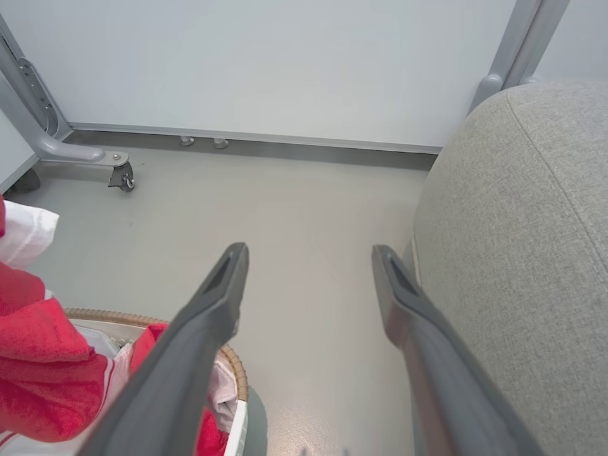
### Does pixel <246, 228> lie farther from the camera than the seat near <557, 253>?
yep

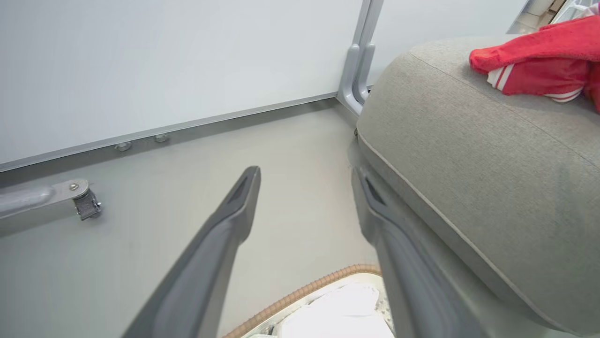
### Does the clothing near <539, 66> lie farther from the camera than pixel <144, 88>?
nope

